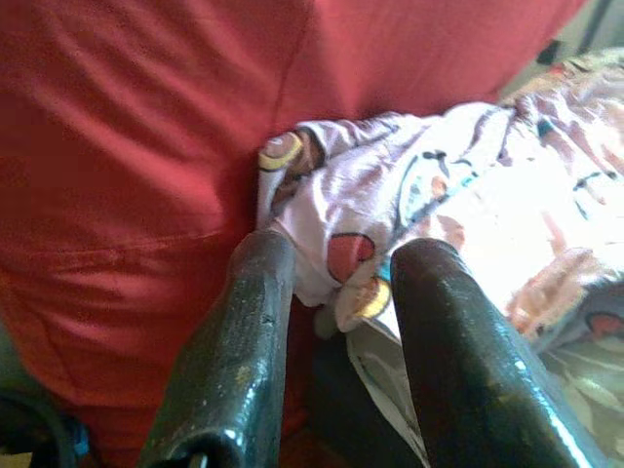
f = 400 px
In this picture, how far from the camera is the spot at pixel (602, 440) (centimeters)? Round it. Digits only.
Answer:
31
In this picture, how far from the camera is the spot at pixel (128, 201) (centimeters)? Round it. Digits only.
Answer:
33
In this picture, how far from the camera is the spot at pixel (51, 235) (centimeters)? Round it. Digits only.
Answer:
32
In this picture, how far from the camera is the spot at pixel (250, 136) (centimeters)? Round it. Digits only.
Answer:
40
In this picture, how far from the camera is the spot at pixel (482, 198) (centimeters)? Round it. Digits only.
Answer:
46
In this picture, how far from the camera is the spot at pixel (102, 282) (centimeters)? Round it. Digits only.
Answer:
37
